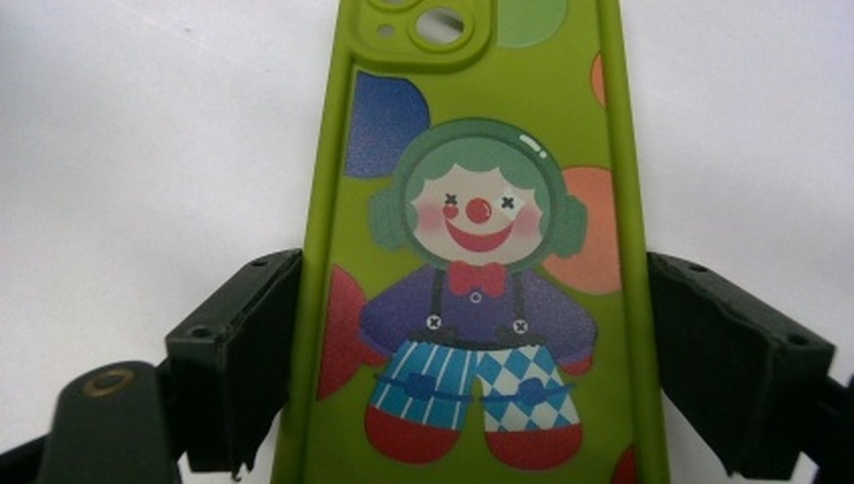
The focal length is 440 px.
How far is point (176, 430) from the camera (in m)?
0.061
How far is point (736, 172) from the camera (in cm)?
11.1
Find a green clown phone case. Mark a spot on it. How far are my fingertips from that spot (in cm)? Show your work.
Where the fingertips would meet: pixel (461, 267), depth ≈ 11.2 cm
Green clown phone case: pixel (476, 374), depth ≈ 7.8 cm
Forward = object depth − fingertip depth = 7.8 − 11.2 = -3.4 cm
Right of the fingertips ≈ 0.0 cm
Down from the fingertips ≈ 1.7 cm
Distance = √(forward² + right² + down²) = √((-3.4)² + 0.0² + 1.7²) = 3.8 cm
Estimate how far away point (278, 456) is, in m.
0.075
